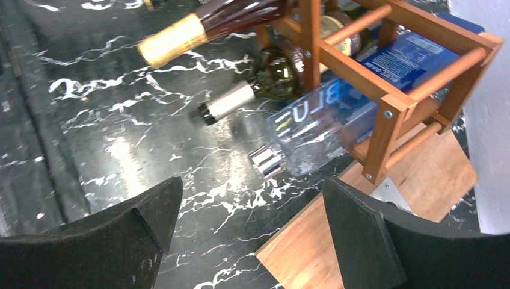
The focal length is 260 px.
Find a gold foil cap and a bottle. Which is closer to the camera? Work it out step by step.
Gold foil cap: pixel (183, 36), depth ~ 25.0 cm
Bottle: pixel (275, 82), depth ~ 32.5 cm
Comparison: 25.0 < 32.5
Answer: gold foil cap
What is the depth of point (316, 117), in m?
0.269
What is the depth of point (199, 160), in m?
0.402
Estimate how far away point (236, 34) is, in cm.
40.5
